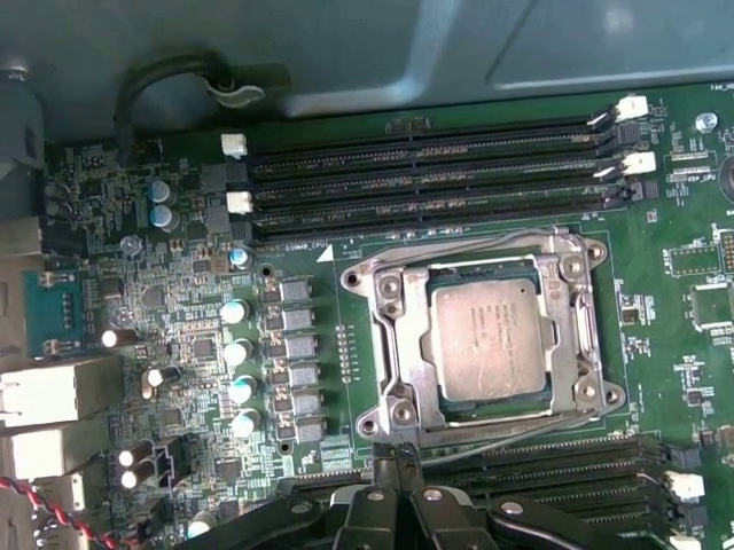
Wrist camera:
The depth at the cpu cover at x=401, y=345 is 17 cm.
The spot at x=204, y=115 is at a depth of 17 cm.
From the lens, the socket at x=459, y=253 is about 17 cm away.
The vector from the socket at x=459, y=253 to the cpu cover at x=401, y=345 has a length of 4 cm.
In the real scene, the spot at x=148, y=470 and the spot at x=204, y=115 are separated by 13 cm, point to point.
From the viewpoint of this photo, the spot at x=726, y=254 is 18 cm away.
The Euclidean distance from the spot at x=322, y=225 to the spot at x=726, y=254 measures 16 cm.
Seen from the camera, the spot at x=711, y=336 lies at a depth of 18 cm.
